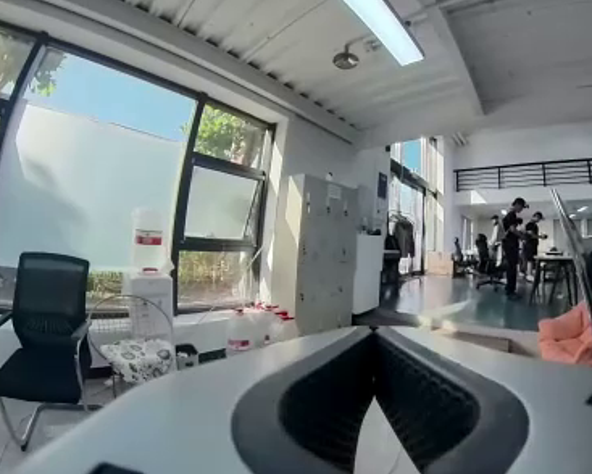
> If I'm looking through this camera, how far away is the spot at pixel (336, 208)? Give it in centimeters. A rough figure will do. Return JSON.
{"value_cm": 260}
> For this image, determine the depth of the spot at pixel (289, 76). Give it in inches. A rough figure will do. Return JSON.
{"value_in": 90}
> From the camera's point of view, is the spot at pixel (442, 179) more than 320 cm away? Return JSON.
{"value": true}
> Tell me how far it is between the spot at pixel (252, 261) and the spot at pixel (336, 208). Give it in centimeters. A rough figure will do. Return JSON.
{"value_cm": 111}
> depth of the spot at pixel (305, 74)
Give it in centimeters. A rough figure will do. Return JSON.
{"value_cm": 220}
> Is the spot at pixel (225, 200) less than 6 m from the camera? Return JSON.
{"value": true}
